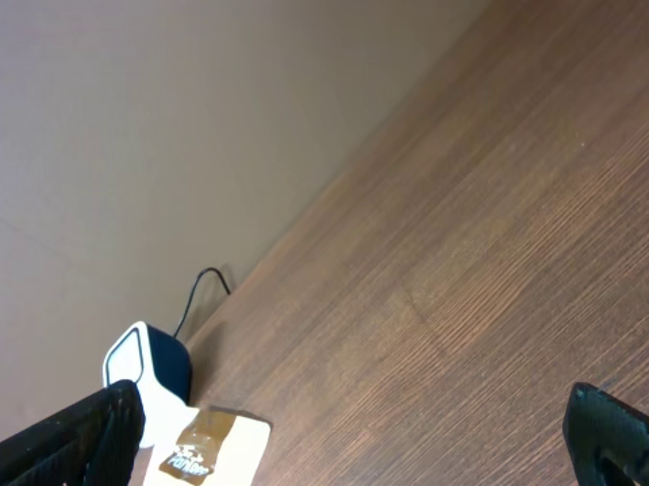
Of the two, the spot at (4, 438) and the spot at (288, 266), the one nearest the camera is the spot at (288, 266).
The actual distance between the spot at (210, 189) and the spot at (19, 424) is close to 447mm.
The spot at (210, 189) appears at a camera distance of 597mm.
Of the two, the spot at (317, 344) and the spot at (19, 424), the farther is the spot at (19, 424).
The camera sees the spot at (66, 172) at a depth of 553mm.
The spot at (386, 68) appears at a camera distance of 586mm.
